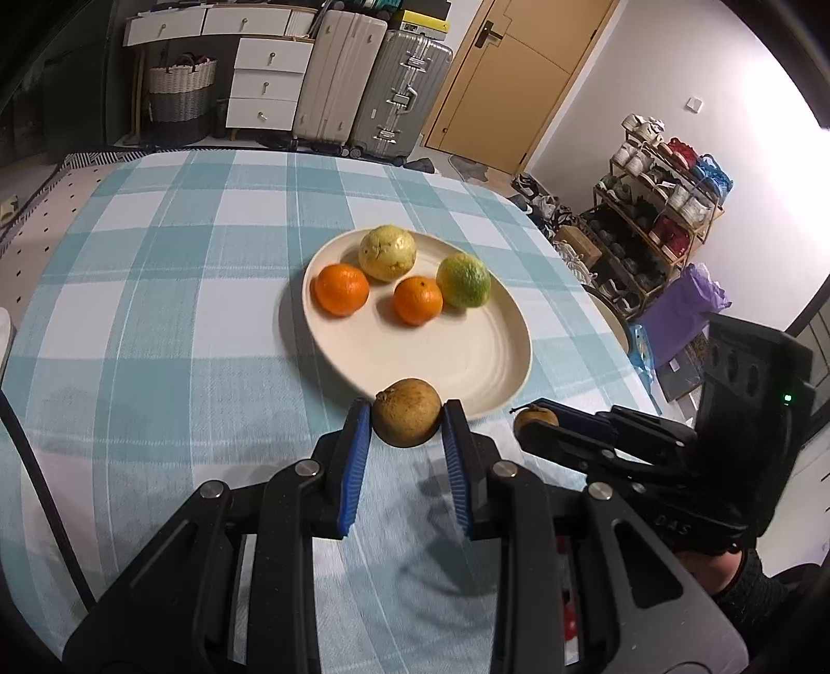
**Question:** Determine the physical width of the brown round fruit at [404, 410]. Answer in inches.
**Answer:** 1.0in

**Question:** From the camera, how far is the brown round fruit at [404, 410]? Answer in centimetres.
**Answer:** 11.4cm

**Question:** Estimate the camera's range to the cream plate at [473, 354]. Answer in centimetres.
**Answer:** 27.0cm

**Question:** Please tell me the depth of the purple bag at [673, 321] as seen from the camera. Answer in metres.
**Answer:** 1.113m

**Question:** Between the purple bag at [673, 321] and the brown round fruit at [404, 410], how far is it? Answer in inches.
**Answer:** 63.0in

